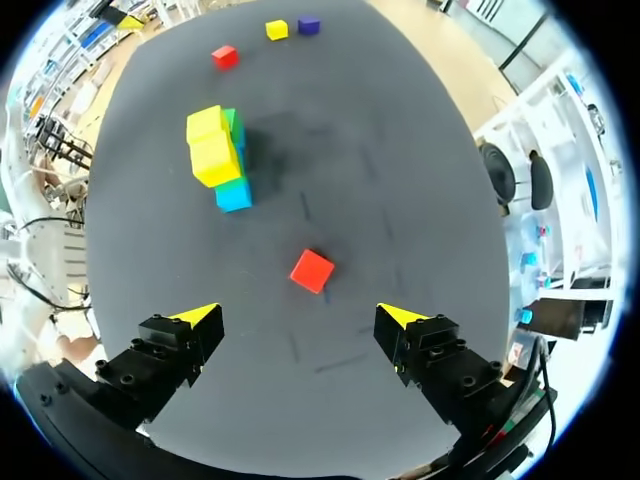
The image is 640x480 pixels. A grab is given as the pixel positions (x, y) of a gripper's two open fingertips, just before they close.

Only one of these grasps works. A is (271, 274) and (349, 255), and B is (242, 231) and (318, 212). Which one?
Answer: A

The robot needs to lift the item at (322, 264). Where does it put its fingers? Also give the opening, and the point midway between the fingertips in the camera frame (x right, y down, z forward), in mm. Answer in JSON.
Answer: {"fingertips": [[288, 257], [334, 282]], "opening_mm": 52, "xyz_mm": [5, 37, 207]}

